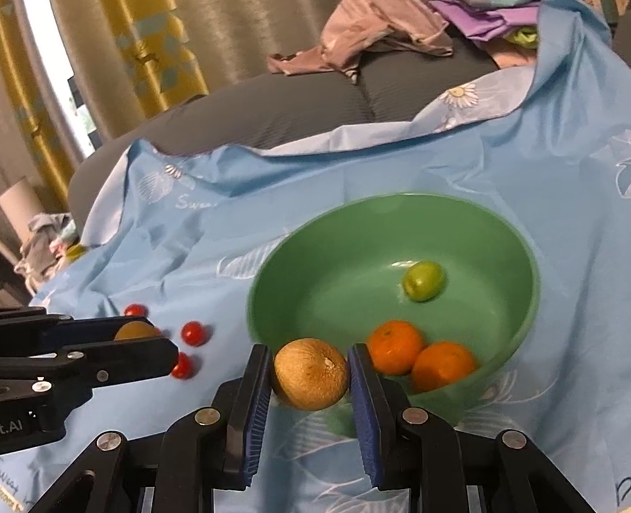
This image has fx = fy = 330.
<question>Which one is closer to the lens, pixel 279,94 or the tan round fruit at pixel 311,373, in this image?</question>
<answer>the tan round fruit at pixel 311,373</answer>
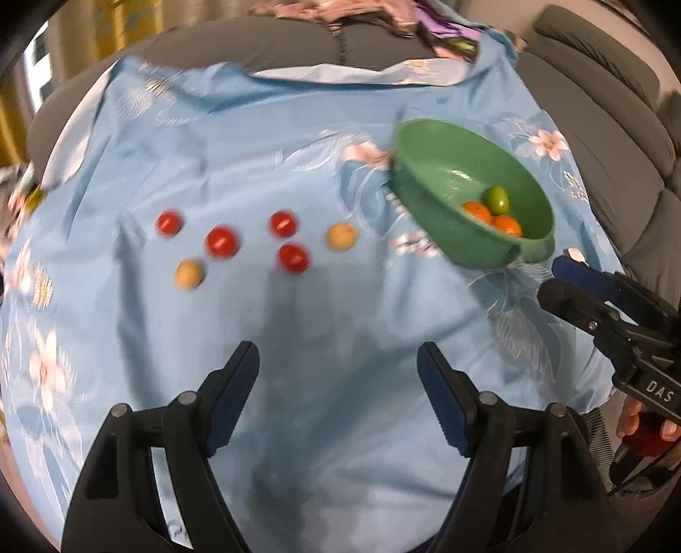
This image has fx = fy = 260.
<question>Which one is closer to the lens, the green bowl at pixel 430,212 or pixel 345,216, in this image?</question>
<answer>the green bowl at pixel 430,212</answer>
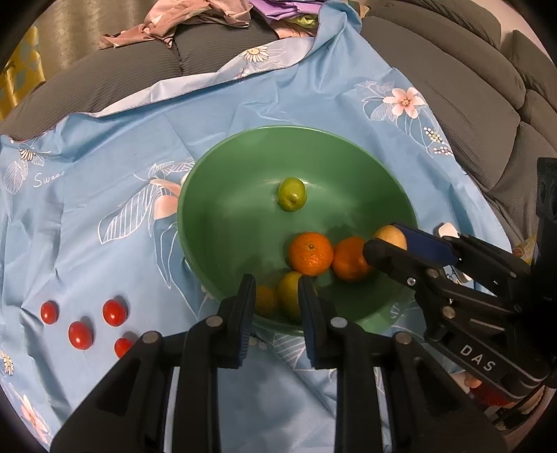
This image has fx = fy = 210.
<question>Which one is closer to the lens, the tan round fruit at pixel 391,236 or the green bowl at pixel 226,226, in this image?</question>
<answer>the tan round fruit</answer>
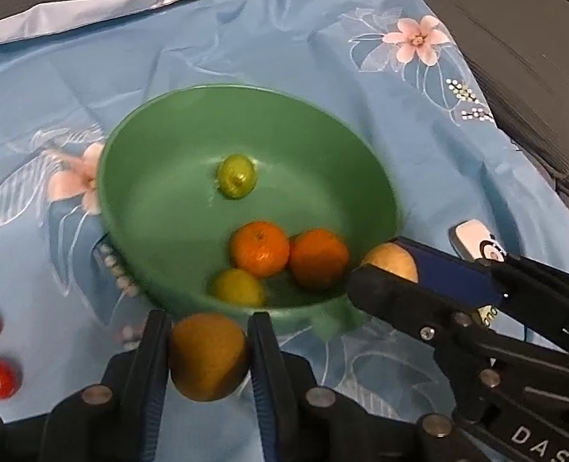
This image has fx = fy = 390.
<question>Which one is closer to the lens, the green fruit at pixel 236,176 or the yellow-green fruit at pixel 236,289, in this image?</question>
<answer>the yellow-green fruit</answer>
